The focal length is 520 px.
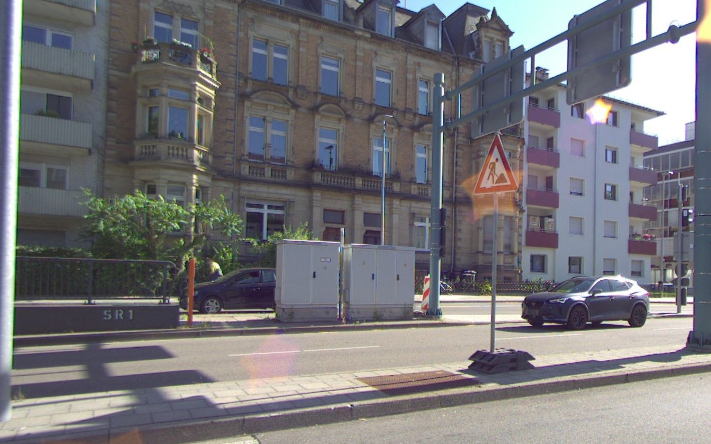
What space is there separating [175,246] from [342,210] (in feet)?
31.2

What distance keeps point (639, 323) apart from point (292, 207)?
18.2 m

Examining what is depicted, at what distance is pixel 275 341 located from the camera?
435 inches

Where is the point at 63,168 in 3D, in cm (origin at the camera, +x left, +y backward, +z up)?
(1243, -2401, 215)

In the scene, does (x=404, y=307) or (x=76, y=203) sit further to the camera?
(x=76, y=203)

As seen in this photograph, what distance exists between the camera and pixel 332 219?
29.3 meters

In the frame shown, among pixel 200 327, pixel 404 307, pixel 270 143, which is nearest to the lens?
pixel 200 327

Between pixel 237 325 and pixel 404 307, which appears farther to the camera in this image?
pixel 404 307

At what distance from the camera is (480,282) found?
2972 centimetres

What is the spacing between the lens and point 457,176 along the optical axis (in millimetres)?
32456

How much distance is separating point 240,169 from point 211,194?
2031mm

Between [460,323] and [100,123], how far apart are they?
18503mm

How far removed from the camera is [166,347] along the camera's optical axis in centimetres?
990

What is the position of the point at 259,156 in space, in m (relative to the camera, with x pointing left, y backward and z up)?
(4.91, -28.06, 3.21)

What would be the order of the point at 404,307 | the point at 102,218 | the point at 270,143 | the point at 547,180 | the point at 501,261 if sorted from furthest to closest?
the point at 547,180
the point at 501,261
the point at 270,143
the point at 102,218
the point at 404,307

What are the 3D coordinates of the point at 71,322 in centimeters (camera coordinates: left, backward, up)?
(617, -1199, -215)

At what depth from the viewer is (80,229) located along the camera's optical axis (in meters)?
22.2

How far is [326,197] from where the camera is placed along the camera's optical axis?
28931 millimetres

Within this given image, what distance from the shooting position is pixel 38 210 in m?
22.2

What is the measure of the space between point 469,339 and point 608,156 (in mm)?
33919

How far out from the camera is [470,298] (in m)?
25.6

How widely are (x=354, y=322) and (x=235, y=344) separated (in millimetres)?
4481

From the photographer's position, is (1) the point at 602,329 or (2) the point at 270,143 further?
(2) the point at 270,143
